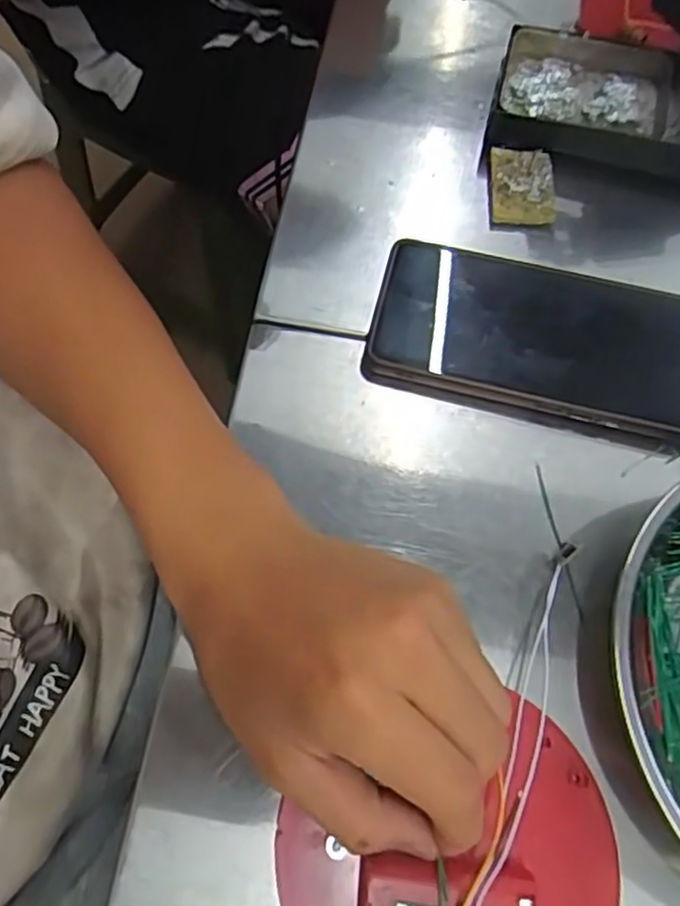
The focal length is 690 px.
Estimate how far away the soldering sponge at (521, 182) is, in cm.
38.5
